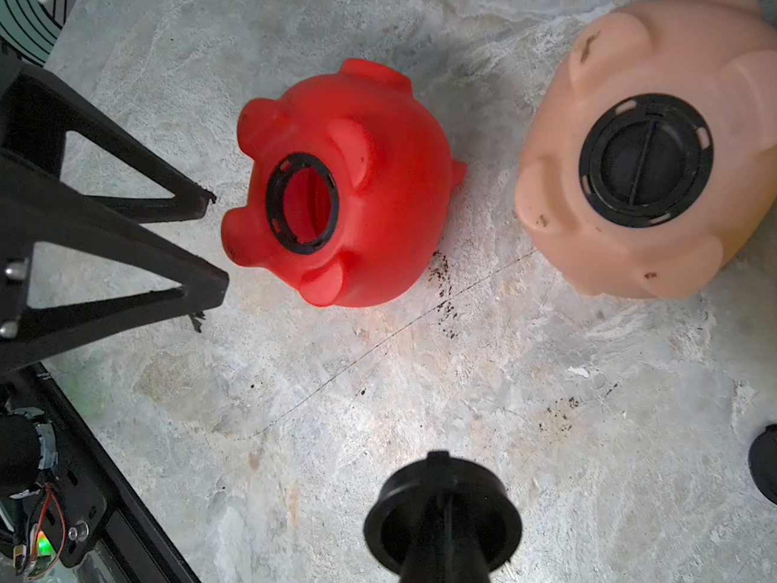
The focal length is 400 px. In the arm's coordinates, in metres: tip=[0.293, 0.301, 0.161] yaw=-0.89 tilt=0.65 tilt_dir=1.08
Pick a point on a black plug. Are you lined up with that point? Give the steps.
Black plug: pixel (399, 488)
Going straight down, the gripper lands at: (511, 420)
Error right in the picture ~ -0.006 m
Error up in the picture ~ 0.010 m (as if seen from straight overhead; perspective puts the point's pixel below the landing spot)
Picture right, in the arm's axes = (cos(yaw), sin(yaw)) = (cos(-0.89), sin(-0.89)) = (0.629, -0.777)
Picture up, in the arm's axes = (-sin(yaw), cos(yaw)) = (0.777, 0.629)
Move = error right * picture right + error up * picture up = -0.006 * (0.629, -0.777) + 0.010 * (0.777, 0.629) = (0.004, 0.011) m
Goal = tip + move = (0.293, 0.301) + (0.004, 0.011) = (0.297, 0.312) m
Distance to move = sqrt(0.004**2 + 0.011**2) = 0.012 m
Lined up (within 0.02 m)? 0.012 < 0.02, so yes
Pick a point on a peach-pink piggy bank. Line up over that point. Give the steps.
Peach-pink piggy bank: pixel (659, 177)
Going straight down, the gripper lands at: (511, 420)
Error right in the picture ~ 0.065 m
Error up in the picture ~ 0.096 m
Picture right, in the arm's axes = (cos(yaw), sin(yaw)) = (cos(-0.89), sin(-0.89)) = (0.629, -0.777)
Picture up, in the arm's axes = (-sin(yaw), cos(yaw)) = (0.777, 0.629)
Move = error right * picture right + error up * picture up = 0.065 * (0.629, -0.777) + 0.096 * (0.777, 0.629) = (0.115, 0.010) m
Goal = tip + move = (0.293, 0.301) + (0.115, 0.010) = (0.408, 0.311) m
Distance to move = sqrt(0.115**2 + 0.010**2) = 0.115 m
Lined up before the move (within 0.02 m)? 0.115 >= 0.02, so no
